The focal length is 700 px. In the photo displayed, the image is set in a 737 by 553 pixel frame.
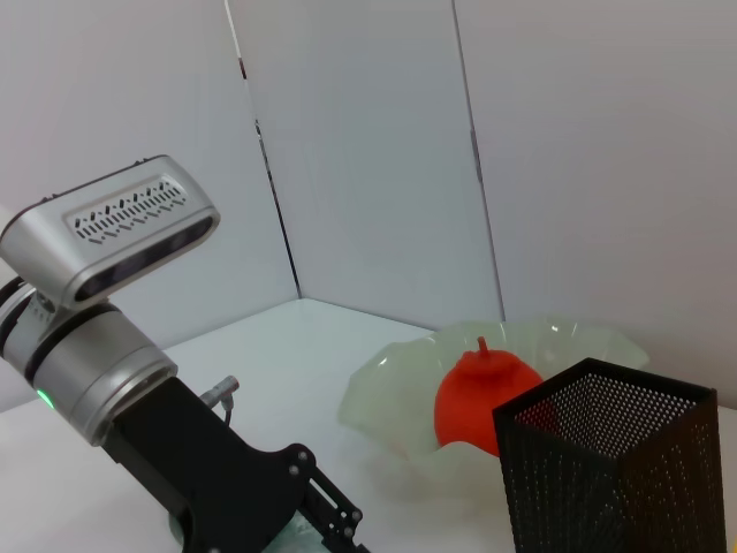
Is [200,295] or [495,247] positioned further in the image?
[200,295]

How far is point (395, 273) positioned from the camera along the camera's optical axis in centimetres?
78.6

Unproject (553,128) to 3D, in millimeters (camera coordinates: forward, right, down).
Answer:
(543, 137, -116)

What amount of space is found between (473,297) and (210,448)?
41.4 centimetres

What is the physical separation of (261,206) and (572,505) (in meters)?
0.712

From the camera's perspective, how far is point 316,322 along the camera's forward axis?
87.8cm

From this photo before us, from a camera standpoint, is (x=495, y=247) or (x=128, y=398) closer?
(x=128, y=398)

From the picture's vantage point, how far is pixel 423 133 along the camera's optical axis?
2.187 ft

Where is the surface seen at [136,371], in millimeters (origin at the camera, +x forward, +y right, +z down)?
(317, -108, 42)

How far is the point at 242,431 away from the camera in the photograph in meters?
0.622

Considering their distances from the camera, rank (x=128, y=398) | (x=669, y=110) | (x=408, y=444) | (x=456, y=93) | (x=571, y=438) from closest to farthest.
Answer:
(x=128, y=398), (x=571, y=438), (x=669, y=110), (x=408, y=444), (x=456, y=93)

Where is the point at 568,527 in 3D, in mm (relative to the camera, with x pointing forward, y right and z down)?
(311, 85, 110)

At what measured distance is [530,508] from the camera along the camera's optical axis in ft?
1.079

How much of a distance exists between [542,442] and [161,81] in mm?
711

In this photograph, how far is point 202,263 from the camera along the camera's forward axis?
91.4cm

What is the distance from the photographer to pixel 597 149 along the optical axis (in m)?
0.518

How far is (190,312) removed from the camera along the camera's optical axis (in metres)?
0.916

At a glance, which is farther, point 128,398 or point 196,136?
point 196,136

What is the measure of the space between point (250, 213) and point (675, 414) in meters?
0.699

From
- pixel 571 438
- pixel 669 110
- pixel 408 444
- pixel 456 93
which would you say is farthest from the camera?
pixel 456 93

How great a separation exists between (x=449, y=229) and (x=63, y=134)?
1.510 ft

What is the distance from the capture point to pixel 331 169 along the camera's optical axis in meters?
0.821

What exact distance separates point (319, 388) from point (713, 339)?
0.349 metres
